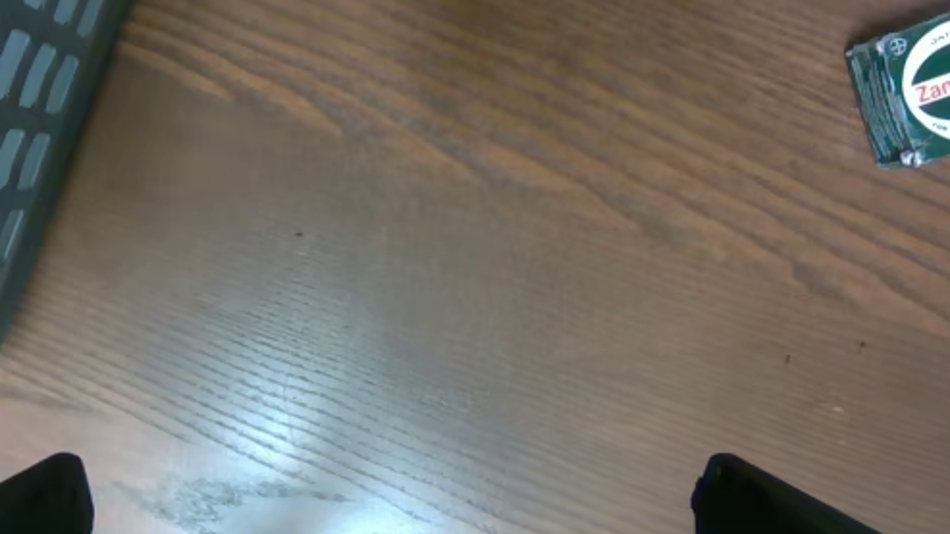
Relative to where the jaws point in the wrist view, the green packet is 3.0 centimetres up.
Compared with the fingertips, the green packet sits off to the side by 24.7 centimetres to the right.
